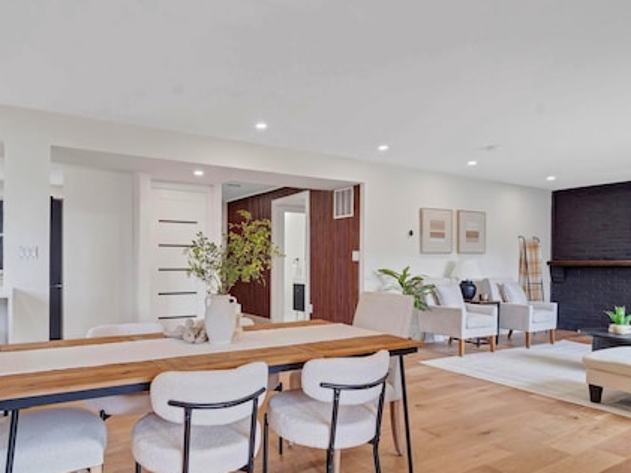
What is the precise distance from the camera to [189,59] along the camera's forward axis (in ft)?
9.06

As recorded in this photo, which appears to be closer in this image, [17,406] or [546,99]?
[17,406]

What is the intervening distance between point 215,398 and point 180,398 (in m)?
0.12

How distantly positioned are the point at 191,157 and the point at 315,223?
2717 millimetres

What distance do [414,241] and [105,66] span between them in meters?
4.64

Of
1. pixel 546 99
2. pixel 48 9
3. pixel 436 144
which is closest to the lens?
pixel 48 9

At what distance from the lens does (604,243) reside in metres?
7.88

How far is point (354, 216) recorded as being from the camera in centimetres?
596

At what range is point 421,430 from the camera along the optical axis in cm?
307

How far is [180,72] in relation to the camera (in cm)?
295

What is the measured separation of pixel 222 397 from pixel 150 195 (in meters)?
3.90

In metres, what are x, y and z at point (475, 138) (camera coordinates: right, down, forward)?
(1.62, -1.00, 4.85)

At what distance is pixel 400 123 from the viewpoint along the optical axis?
4271 millimetres

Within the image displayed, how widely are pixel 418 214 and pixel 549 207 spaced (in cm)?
337

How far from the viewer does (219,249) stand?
2215mm

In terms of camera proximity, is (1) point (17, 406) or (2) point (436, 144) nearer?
(1) point (17, 406)

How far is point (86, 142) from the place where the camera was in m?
3.70

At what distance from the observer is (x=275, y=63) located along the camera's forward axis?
2888 millimetres

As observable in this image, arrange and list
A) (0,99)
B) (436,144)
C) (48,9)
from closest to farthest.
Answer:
(48,9)
(0,99)
(436,144)

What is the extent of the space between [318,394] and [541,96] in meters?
3.07

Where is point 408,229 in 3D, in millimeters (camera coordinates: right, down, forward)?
(1244, -77, 6274)

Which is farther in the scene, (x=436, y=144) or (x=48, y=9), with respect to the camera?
(x=436, y=144)

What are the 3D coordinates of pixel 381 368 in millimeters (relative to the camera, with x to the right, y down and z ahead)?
(272, 569, 1882)
